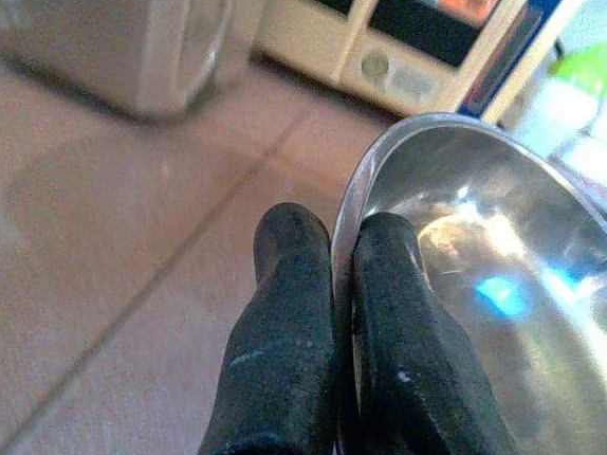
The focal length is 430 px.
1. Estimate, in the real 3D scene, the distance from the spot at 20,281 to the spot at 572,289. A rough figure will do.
217 mm
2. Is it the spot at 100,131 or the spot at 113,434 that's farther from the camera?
The spot at 100,131
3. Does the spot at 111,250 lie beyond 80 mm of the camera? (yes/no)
Yes
